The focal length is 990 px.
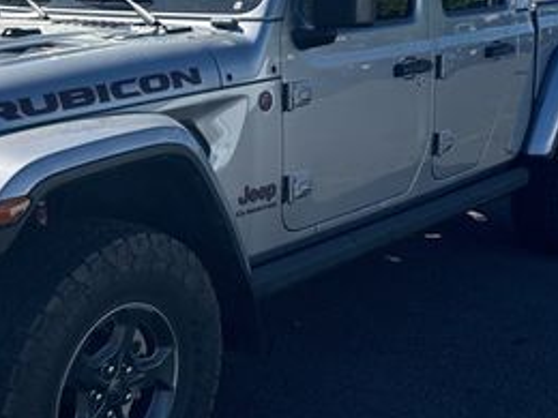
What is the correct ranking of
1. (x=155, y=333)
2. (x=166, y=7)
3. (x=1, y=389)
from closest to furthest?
(x=1, y=389) < (x=155, y=333) < (x=166, y=7)

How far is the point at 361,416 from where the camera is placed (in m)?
3.82

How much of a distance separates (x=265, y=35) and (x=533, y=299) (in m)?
2.38

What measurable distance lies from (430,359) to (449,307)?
2.15ft

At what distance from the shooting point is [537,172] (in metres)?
5.59

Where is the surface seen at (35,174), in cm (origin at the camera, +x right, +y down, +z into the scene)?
(-62, -9, 247)

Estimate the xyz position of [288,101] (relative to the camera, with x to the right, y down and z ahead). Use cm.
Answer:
(3, -38, 355)

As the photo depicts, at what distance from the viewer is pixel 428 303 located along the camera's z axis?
501 centimetres

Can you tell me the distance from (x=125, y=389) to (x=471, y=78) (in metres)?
2.45

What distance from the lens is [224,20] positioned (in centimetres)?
348

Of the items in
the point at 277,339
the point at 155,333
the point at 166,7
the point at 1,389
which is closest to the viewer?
the point at 1,389

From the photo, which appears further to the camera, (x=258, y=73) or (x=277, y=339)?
(x=277, y=339)

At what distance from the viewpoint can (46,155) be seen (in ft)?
8.29

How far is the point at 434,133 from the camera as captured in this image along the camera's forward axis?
448 centimetres

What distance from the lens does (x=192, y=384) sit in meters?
3.10

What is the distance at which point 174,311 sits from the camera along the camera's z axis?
2.98 m

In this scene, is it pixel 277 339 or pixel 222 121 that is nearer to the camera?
pixel 222 121

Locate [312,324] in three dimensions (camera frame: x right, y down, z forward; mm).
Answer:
(148, 535, 4693)

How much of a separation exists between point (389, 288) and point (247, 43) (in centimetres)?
216

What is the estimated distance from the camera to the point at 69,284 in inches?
103

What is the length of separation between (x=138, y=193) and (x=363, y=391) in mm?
1388

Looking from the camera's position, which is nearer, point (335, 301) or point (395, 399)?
point (395, 399)

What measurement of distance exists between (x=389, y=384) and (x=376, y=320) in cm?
70
